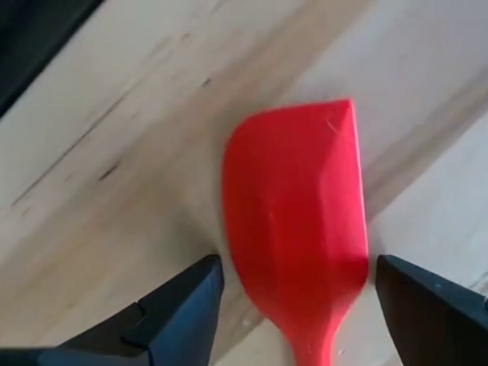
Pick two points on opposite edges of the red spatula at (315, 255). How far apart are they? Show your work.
True size ≈ 3.5 cm
Endpoints: (235, 262), (367, 251)
Size in the image = √((367 - 235)² + (262 - 251)²) = 132 px
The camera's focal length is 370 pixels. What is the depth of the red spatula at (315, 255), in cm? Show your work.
Distance = focal length × true size / size in the image = 370 × 3.5 / 132 = 9.8 cm
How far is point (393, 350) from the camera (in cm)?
10.8
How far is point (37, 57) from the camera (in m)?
0.089
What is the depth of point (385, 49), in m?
0.090
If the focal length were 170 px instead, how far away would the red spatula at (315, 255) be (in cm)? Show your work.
Distance = focal length × true size / size in the image = 170 × 3.5 / 132 = 4.5 cm
